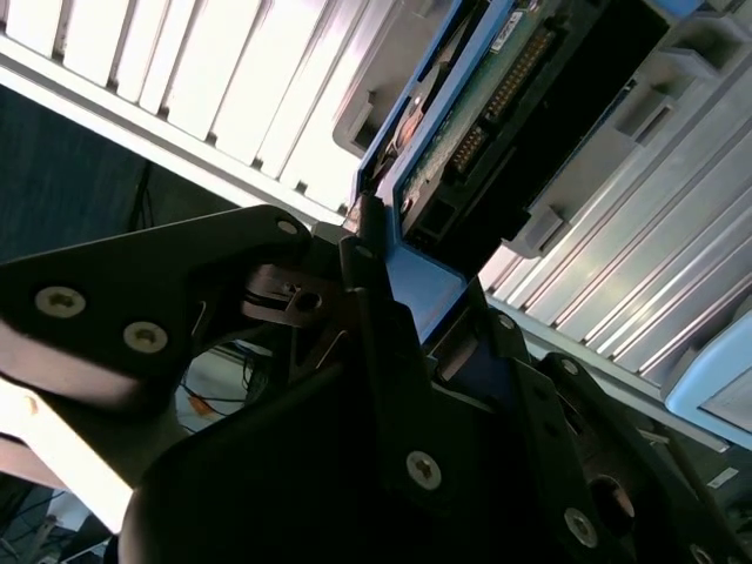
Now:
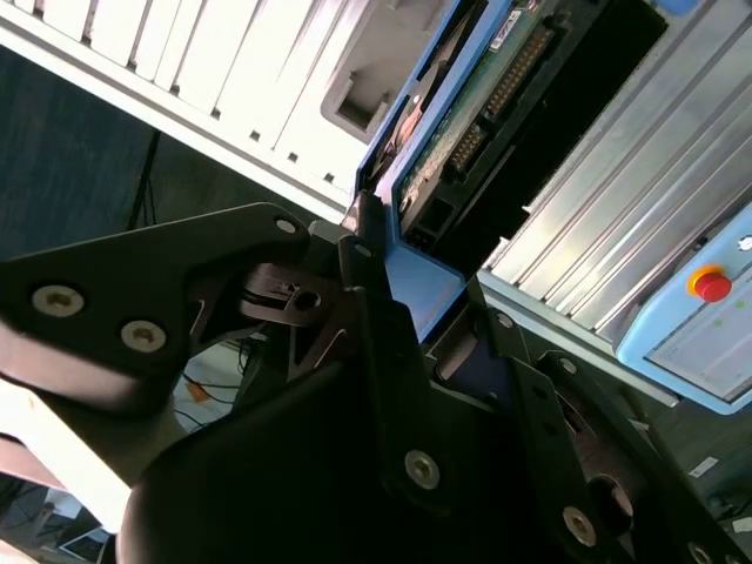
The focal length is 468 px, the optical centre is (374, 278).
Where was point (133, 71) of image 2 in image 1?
[114, 91]
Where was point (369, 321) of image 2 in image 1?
on the gripper
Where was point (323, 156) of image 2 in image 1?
[336, 187]
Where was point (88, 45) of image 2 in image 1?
[60, 62]
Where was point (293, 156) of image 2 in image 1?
[301, 186]
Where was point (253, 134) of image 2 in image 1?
[255, 162]
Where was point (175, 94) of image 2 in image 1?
[164, 118]
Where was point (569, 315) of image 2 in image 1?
[611, 357]
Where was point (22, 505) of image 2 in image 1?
[25, 518]
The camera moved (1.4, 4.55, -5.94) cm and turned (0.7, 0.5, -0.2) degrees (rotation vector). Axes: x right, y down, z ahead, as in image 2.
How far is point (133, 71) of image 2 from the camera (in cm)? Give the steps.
In image 1: (114, 91)
Lens distortion: small
With the camera's turn undone = (114, 91) rotated by (-0.7, -0.5, 0.2) degrees = (111, 96)
Disparity in y = 96 − 71 = 25 px
Pixels from centre = 96 − 278 = -182 px
Depth = (focal length × move down − pixels from centre × move ahead) ÷ disparity = (468 × 4.55 − (-182) × (-5.94)) ÷ 25 = (2129.4 − 1081.08) ÷ 25 = 1048.32 ÷ 25 = 41.9 cm
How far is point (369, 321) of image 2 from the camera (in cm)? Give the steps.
In image 1: it moves with the camera, so can't triangulate
Estimated depth ≈ 9.2 cm
